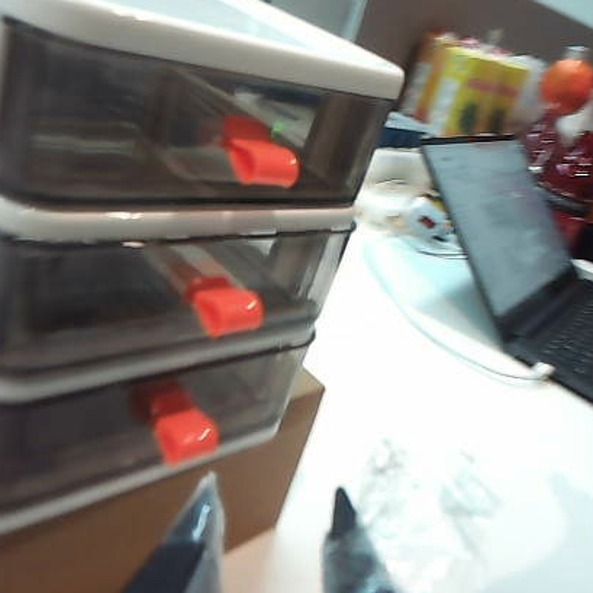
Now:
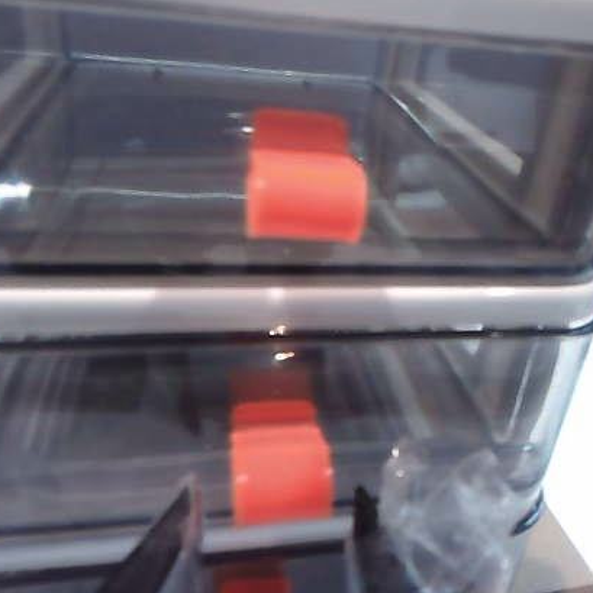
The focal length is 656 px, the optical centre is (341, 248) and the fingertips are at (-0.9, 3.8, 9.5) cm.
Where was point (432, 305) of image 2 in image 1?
[291, 218]
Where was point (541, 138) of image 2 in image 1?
[315, 131]
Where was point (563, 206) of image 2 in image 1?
[334, 167]
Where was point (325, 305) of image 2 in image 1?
[246, 219]
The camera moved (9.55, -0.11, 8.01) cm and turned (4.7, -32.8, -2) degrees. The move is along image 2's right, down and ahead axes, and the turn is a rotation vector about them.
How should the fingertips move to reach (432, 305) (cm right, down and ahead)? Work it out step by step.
In image 1: (291, 218)
Lens distortion: small
With the camera's turn undone = (291, 218) rotated by (-4.7, 32.8, 2) degrees = (697, 278)
Parallax in x = 697 - 432 = 265 px
Pixels from centre = 697 - 341 = 356 px
Depth = (focal length · move right - pixels from centre · move ahead) / parallax = (656 · 9.55 - 356 · 8.01) / 265 = (6264.8 - 2851.56) / 265 = 3413.24 / 265 = 12.9 cm
Right of the camera = (x - centre x) · depth / focal length = (432 - 341) · 12.9 / 656 = 1.8 cm
Down from the camera = (y - centre y) · depth / focal length = (305 - 248) · 12.9 / 656 = 1.1 cm
From the fingertips = (right, down, depth) - fingertips = (1.8, 1.1, 12.9) - (-0.9, 3.8, 9.5) = (2.7, -2.7, 3.4) cm
Would closing now pinch that exact spot? no
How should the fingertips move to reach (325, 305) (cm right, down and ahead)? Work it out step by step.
In image 1: (246, 219)
Lens distortion: small
With the camera's turn undone = (246, 219) rotated by (-4.7, 32.8, 2) degrees = (641, 278)
Parallax in x = 641 - 325 = 316 px
Pixels from centre = 641 - 341 = 300 px
Depth = (focal length · move right - pixels from centre · move ahead) / parallax = (656 · 9.55 - 300 · 8.01) / 316 = (6264.8 - 2403) / 316 = 3861.8 / 316 = 12.2 cm
Right of the camera = (x - centre x) · depth / focal length = (325 - 341) · 12.2 / 656 = -0.3 cm
Down from the camera = (y - centre y) · depth / focal length = (305 - 248) · 12.2 / 656 = 1.1 cm
From the fingertips = (right, down, depth) - fingertips = (-0.3, 1.1, 12.2) - (-0.9, 3.8, 9.5) = (0.6, -2.7, 2.7) cm
Would closing now pinch that exact spot? no
